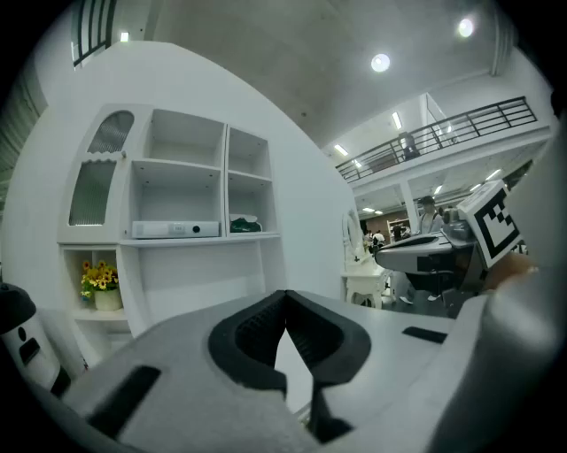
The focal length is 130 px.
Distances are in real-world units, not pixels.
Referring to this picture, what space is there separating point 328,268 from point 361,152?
4.26 m

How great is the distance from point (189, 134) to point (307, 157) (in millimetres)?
1312

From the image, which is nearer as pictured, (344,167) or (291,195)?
(291,195)

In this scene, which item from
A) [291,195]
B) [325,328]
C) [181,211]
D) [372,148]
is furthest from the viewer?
[372,148]

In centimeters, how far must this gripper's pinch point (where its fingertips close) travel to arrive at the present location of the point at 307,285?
111.1

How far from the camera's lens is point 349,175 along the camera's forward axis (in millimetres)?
4032

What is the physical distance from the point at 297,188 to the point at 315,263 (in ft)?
2.41

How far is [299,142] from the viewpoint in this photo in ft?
4.92

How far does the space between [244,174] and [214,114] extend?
2.320 ft

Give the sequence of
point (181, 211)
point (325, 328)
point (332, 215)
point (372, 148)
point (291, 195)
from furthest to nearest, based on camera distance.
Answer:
point (372, 148) → point (332, 215) → point (291, 195) → point (181, 211) → point (325, 328)

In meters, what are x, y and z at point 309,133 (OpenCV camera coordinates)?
(0.838, -3.050, 3.843)

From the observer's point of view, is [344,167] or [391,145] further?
[344,167]

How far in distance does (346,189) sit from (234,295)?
2.32 metres

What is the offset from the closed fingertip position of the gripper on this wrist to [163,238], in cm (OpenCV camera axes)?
(-43.3, -0.8, 26.6)

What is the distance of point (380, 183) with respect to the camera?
3.42m

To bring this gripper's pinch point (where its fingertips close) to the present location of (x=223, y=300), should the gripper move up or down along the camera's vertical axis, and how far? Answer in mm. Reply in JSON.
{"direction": "down", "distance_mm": 379}

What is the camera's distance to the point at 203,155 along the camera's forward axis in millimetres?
718

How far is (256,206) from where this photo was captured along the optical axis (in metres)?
0.89

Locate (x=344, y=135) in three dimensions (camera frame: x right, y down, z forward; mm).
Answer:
(1993, -2993, 3732)

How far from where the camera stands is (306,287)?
1081 mm

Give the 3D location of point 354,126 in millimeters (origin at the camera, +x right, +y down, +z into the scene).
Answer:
(2131, -3014, 3204)

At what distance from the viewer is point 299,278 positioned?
105.1 cm

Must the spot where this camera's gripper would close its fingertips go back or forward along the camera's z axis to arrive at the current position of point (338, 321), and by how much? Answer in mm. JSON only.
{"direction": "back", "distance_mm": 51}

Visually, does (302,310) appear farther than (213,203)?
No

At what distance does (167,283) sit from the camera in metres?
0.51

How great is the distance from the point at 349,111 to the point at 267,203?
4.50m

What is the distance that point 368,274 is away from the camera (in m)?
1.29
